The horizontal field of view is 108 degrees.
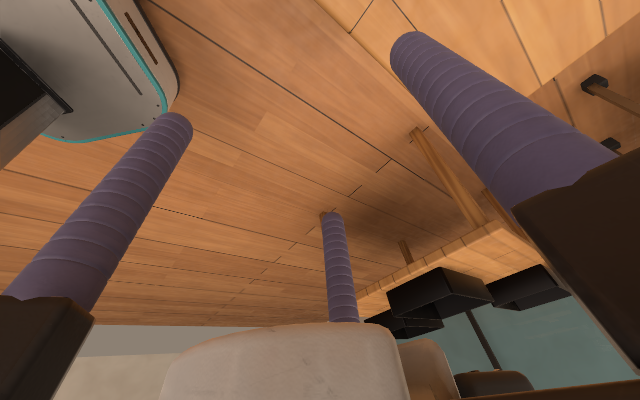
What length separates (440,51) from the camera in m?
0.074

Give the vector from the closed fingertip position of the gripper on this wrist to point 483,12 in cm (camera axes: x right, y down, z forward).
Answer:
(23.2, -22.3, 18.2)

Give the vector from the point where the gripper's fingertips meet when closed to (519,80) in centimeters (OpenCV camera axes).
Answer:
(35.4, -17.4, 26.7)

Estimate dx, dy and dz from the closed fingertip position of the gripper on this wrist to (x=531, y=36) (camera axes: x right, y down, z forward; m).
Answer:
(0.327, -0.214, 0.215)

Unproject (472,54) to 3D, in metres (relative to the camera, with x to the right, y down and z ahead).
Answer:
(0.234, -0.223, 0.359)

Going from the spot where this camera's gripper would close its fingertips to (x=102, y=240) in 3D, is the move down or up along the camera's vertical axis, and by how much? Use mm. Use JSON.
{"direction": "down", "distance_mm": 44}

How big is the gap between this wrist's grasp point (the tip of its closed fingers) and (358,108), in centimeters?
118.0

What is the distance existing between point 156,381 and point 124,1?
227.57 inches

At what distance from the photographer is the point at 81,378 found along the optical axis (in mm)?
3750

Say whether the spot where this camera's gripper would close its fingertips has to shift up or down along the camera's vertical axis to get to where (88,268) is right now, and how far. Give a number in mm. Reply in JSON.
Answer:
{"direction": "down", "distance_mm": 50}

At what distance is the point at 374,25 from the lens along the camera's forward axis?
1.022 feet

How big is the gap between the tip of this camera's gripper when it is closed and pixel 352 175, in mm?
1465

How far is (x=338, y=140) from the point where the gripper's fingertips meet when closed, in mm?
1252

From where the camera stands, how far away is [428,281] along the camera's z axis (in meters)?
1.041

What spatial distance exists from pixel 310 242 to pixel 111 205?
2.128 m

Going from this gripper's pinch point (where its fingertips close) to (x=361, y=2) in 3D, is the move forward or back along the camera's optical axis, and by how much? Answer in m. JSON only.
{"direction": "forward", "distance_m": 0.154}

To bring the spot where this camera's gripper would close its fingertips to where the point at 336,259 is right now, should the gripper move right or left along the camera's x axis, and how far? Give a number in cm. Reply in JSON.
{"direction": "right", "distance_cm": 1.9}

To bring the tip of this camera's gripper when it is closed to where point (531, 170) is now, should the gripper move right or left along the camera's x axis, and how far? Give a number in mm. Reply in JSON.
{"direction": "right", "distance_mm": 44}

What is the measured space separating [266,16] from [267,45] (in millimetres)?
94

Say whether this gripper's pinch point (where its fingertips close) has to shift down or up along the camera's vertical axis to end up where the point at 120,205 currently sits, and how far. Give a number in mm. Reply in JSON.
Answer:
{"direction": "down", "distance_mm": 34}
